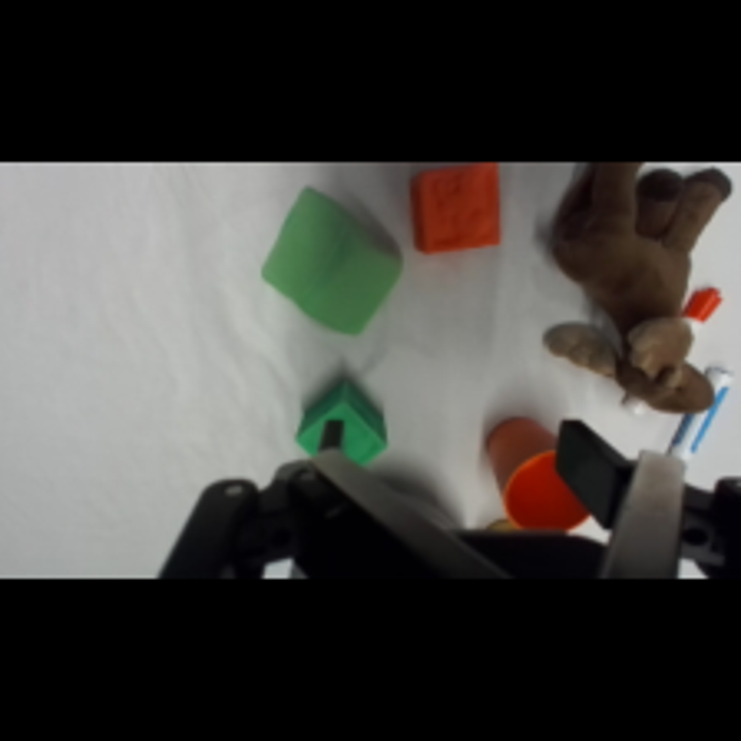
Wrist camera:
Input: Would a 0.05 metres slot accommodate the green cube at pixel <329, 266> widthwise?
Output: nope
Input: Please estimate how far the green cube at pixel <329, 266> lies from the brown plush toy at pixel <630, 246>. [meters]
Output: roughly 0.217 metres
